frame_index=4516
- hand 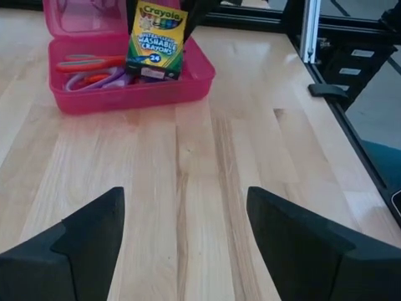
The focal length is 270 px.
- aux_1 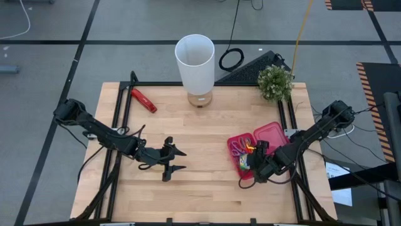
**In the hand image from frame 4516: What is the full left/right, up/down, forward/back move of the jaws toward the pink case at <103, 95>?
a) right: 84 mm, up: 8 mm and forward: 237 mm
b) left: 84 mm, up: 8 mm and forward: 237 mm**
b)

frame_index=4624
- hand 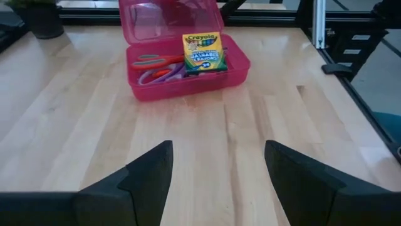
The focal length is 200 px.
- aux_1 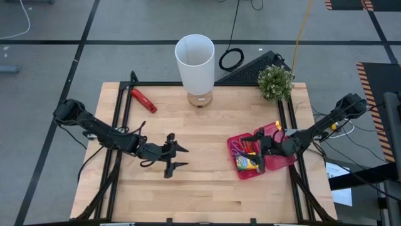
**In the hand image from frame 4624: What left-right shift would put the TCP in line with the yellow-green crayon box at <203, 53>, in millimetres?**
Left: 9 mm

